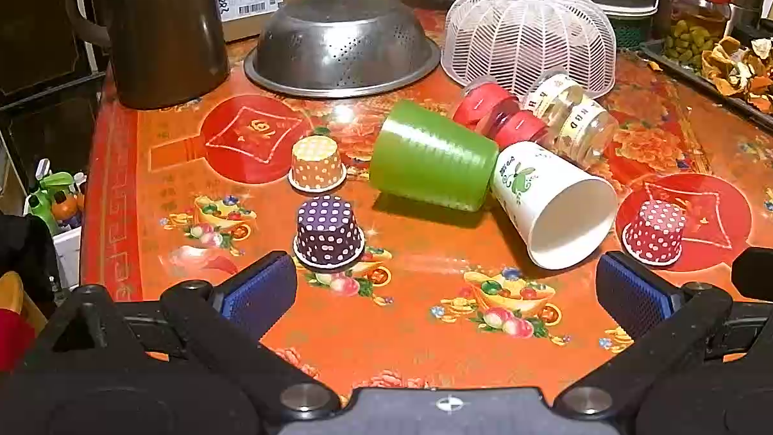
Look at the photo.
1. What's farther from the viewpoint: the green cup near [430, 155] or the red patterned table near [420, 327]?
The green cup
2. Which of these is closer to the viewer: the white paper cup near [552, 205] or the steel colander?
The white paper cup
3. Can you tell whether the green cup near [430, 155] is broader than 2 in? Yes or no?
Yes
